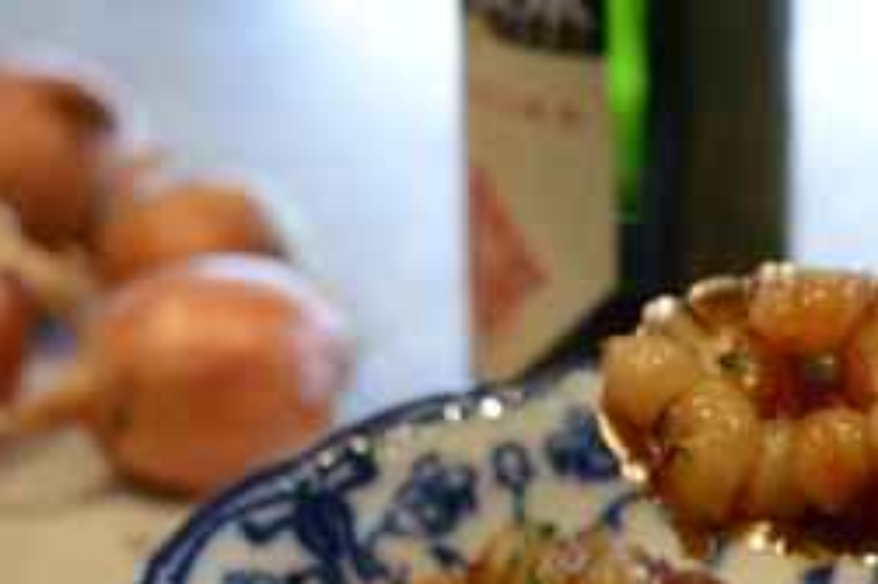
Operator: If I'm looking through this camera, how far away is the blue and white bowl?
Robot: Somewhere near 71.8 centimetres.
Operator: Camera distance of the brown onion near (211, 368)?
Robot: 77.6 centimetres.
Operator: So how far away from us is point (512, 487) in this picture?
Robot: It's 71.5 centimetres away.
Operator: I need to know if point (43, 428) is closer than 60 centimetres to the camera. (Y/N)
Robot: N.
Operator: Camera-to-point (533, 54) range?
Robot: 76.5 centimetres or so.
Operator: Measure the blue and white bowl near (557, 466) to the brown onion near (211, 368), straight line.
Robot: Best guess: 9.9 centimetres.
